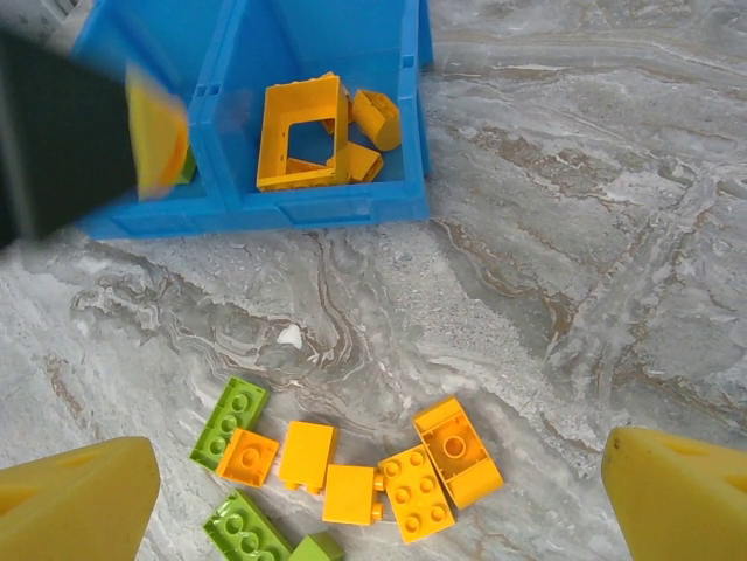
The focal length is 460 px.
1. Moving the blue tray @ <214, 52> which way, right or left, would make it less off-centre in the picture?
Right.
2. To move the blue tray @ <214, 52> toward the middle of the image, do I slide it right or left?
Right.
